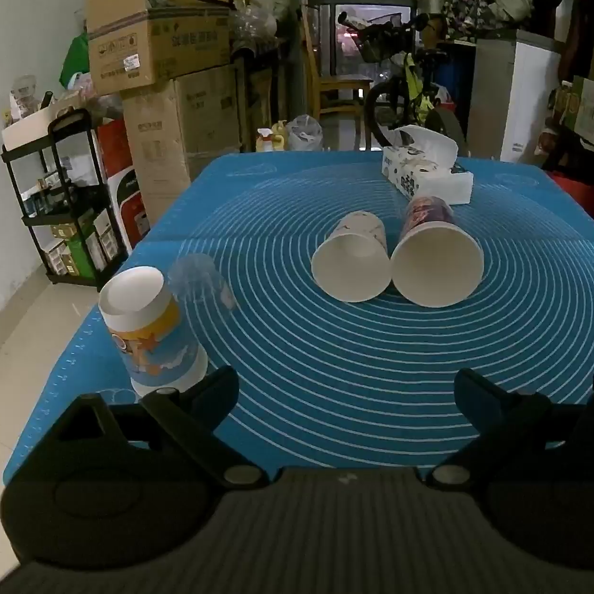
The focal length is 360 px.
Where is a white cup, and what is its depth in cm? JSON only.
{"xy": [352, 255], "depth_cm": 30.1}
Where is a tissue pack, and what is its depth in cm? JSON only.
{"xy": [426, 170], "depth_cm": 45.1}
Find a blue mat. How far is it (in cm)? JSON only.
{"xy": [348, 356], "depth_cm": 27.4}
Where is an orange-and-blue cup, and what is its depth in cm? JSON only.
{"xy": [152, 331], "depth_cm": 20.0}
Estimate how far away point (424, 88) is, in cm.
111.3
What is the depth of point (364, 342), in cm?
28.5
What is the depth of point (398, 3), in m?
2.40
